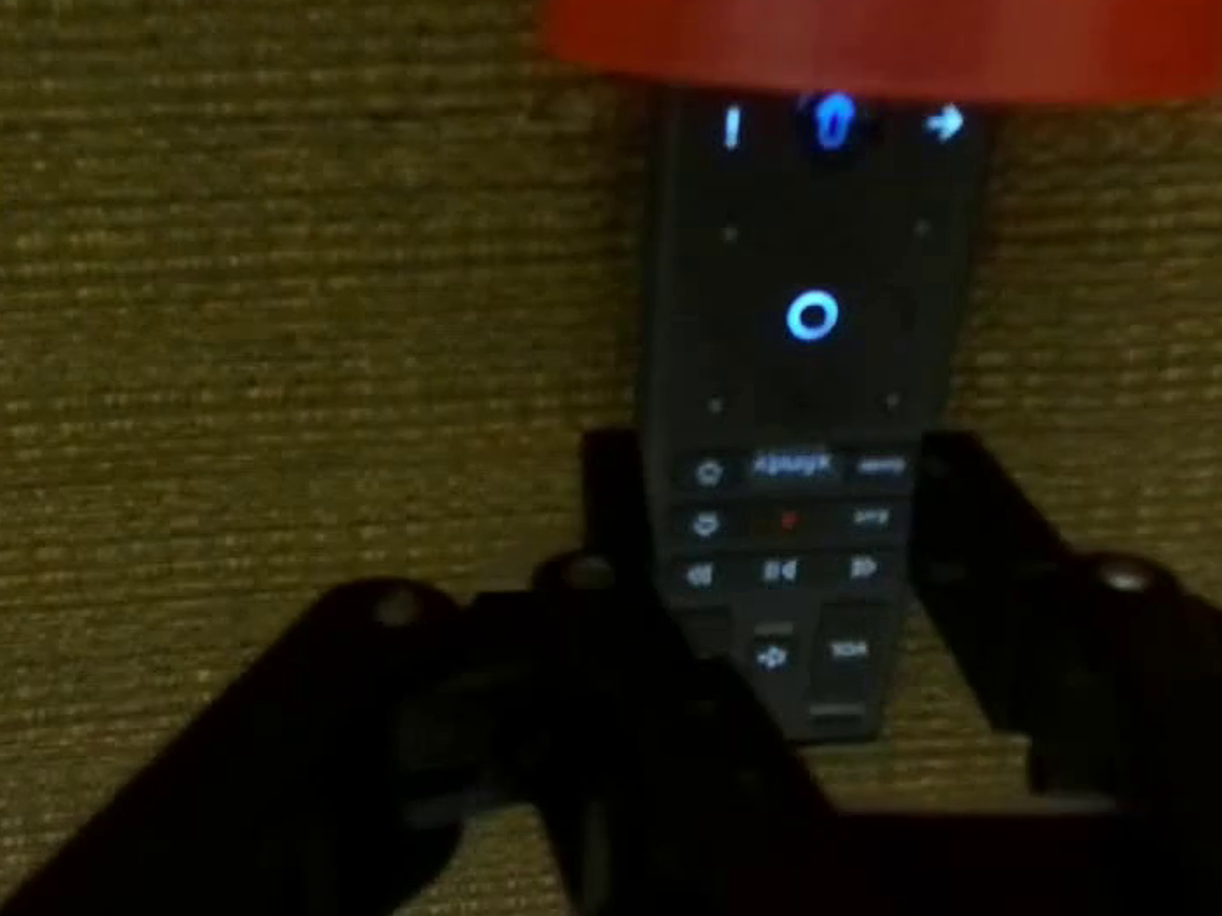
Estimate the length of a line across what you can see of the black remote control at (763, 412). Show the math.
True size: about 3.9 cm
Edges: (640, 400), (930, 430)
Size in pixels = sqrt((930 - 640)^2 + (430 - 400)^2) = 292 px
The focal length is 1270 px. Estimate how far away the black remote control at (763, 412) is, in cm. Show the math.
Depth = focal length * true size / size in pixels = 1270 * 3.9 / 292 = 17.0 cm
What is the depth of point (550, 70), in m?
0.17
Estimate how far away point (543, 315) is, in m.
0.19
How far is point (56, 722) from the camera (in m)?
0.21
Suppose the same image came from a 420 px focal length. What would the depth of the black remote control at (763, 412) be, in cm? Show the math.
Depth = focal length * true size / size in pixels = 420 * 3.9 / 292 = 5.6 cm
